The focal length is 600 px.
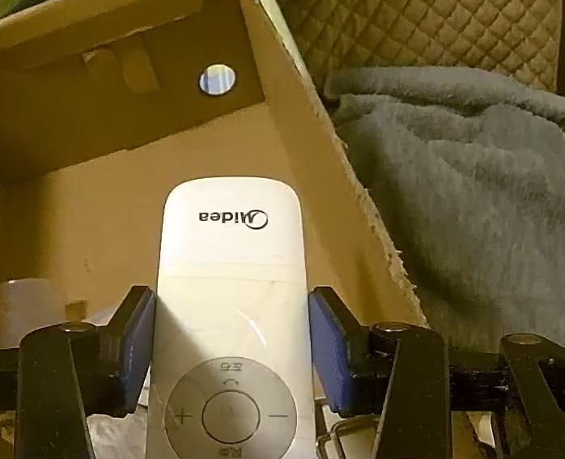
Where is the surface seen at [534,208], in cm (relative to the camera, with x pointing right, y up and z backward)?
(27.9, 1.8, -63.2)

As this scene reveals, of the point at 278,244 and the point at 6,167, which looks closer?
the point at 278,244

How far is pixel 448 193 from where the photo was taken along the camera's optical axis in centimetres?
63.6

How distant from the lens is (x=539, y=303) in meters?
0.598

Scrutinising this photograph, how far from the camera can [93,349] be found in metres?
0.104

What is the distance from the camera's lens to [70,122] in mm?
394

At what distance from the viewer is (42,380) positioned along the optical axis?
79 mm

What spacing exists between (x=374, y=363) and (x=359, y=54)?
2.170ft

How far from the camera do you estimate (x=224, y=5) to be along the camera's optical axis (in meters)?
0.361

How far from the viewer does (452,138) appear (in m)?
0.696

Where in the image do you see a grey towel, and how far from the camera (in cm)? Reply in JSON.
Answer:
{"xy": [477, 178], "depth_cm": 64.8}

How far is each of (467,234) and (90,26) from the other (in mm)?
443

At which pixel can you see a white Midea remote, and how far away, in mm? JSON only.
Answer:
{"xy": [228, 291], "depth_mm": 147}

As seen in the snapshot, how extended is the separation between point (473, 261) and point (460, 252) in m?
0.017

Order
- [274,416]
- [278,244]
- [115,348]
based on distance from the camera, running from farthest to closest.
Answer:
[278,244] > [274,416] > [115,348]

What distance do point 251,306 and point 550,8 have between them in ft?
2.398

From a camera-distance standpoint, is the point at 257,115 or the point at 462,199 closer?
the point at 257,115

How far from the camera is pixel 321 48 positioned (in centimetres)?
69.8

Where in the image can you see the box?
(289, 97)

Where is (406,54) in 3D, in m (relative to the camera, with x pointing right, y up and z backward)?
(0.158, 0.216, -0.728)
